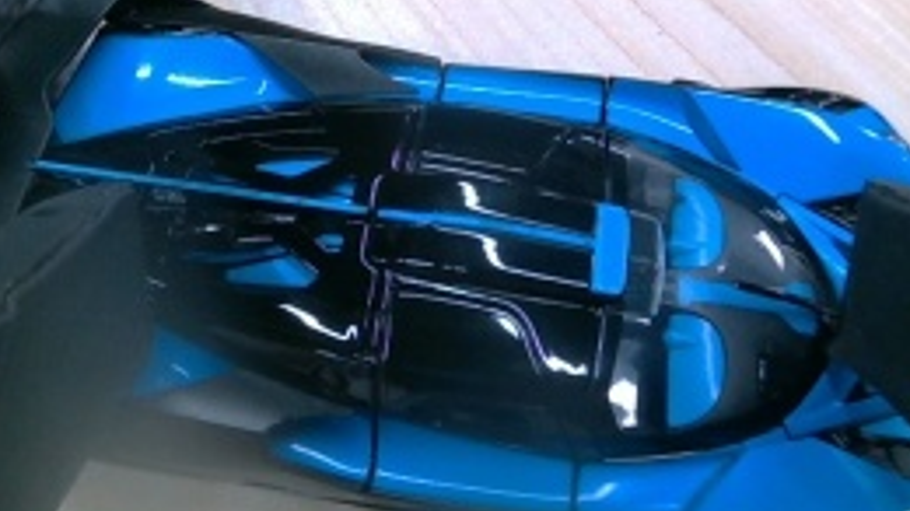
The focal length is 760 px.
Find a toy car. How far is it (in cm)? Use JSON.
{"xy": [495, 267], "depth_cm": 9.1}
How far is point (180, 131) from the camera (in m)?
0.107
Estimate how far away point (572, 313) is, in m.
0.089
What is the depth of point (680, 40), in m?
0.146
